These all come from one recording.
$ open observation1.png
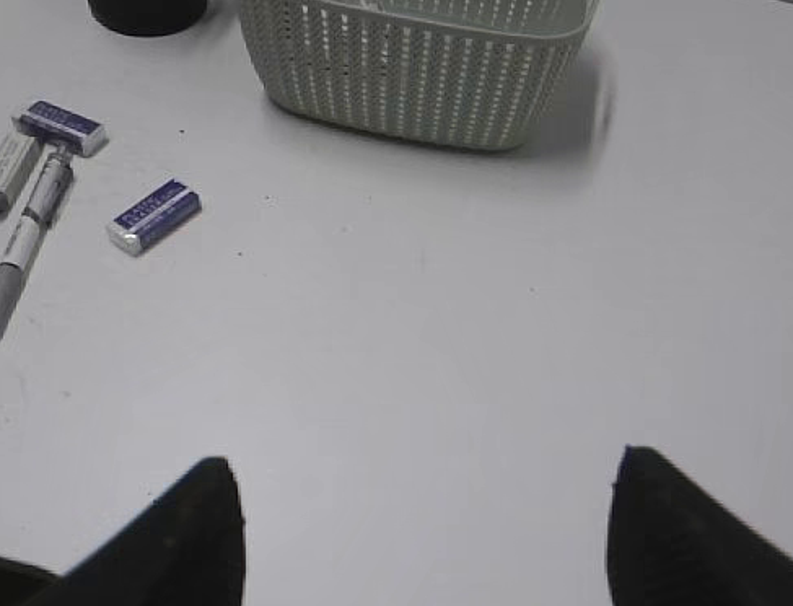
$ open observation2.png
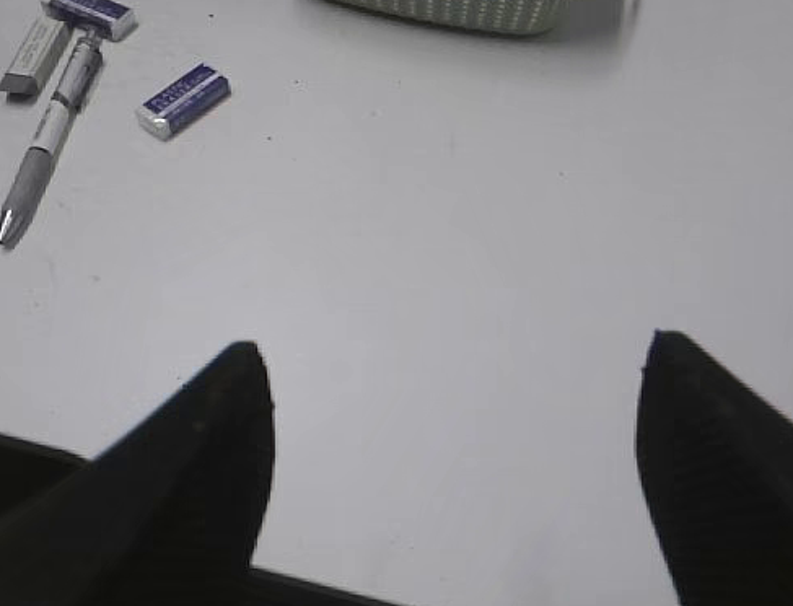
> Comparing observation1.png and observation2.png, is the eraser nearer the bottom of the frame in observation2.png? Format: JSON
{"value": "no"}
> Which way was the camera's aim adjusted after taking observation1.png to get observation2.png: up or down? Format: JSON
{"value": "down"}
